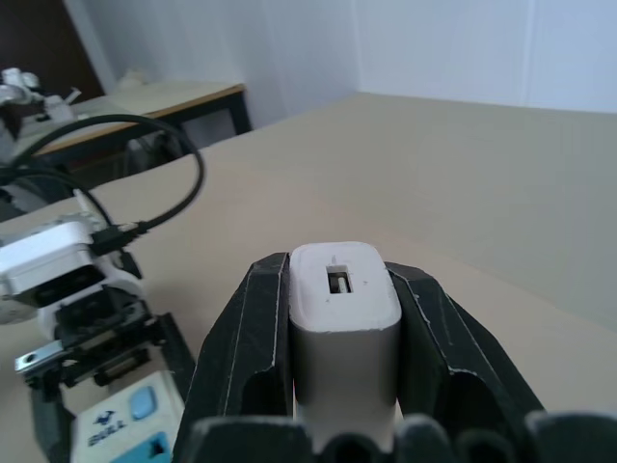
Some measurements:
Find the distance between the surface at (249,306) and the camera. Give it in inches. about 2.7 inches
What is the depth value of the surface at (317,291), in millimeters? about 78 millimeters
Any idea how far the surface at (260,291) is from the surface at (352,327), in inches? about 0.7 inches
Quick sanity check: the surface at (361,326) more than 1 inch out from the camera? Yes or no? yes
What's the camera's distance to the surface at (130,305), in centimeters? about 24.7 centimeters
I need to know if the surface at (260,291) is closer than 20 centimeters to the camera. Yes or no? yes
